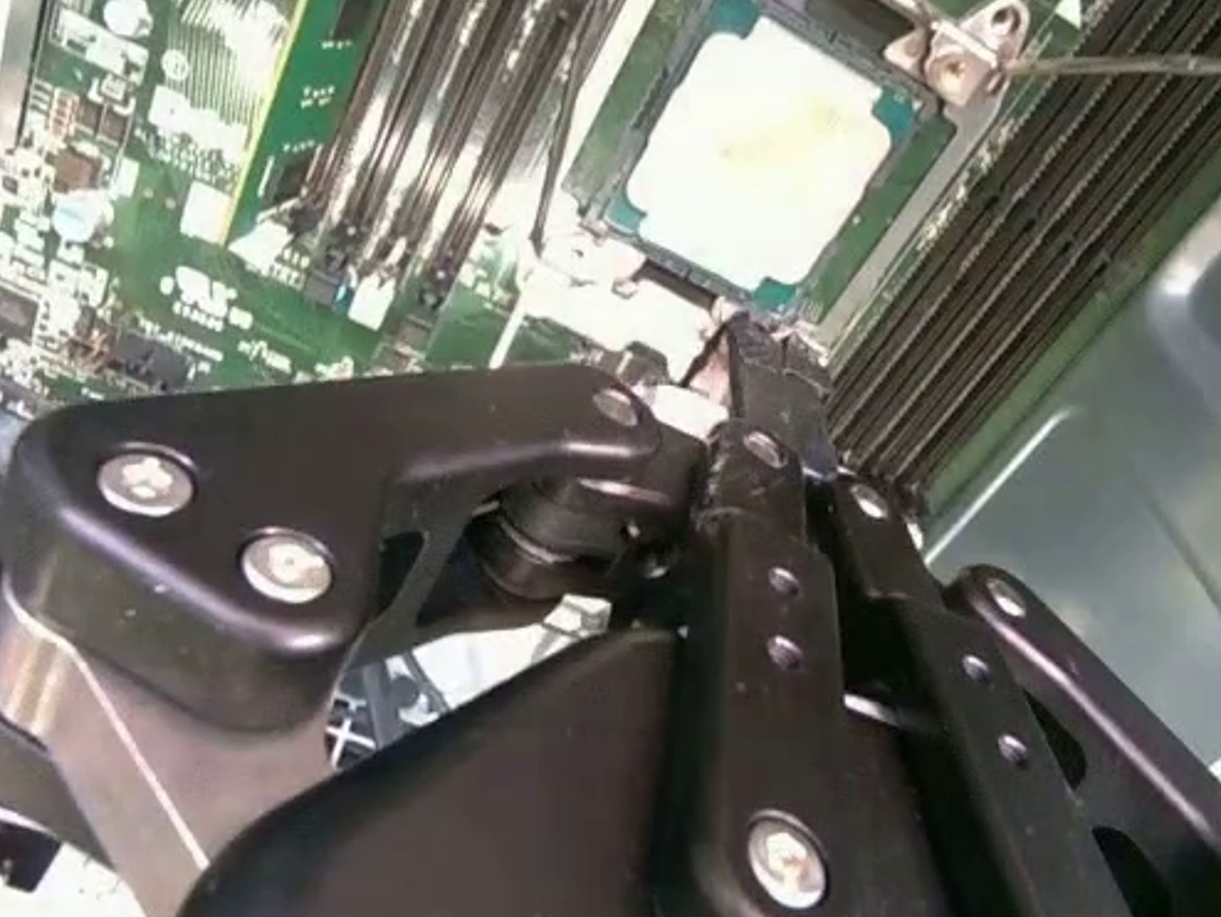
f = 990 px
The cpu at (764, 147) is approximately 4.3 cm in width.
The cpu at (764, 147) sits 19.4 cm from the camera.
